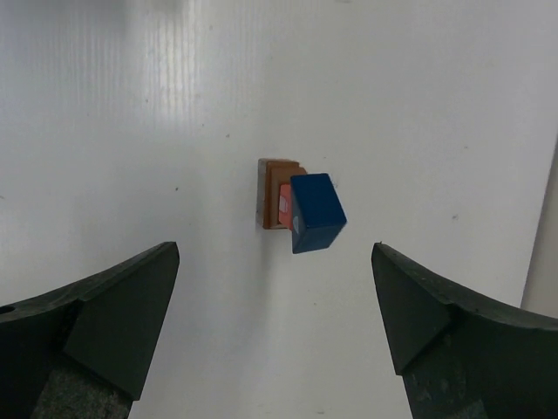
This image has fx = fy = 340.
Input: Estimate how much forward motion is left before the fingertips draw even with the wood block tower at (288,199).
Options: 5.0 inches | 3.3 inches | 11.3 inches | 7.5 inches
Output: 3.3 inches
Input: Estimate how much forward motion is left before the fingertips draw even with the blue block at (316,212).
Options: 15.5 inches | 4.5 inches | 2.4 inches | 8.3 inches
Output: 2.4 inches
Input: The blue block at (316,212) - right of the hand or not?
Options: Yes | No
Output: Yes
